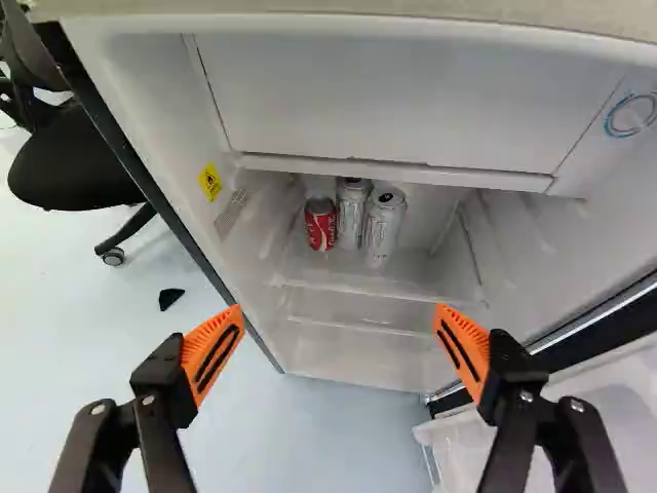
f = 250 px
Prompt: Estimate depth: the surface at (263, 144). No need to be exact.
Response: Around 25 cm

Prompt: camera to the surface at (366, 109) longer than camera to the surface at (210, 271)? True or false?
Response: False

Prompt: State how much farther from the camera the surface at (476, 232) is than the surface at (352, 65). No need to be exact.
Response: Around 31 cm

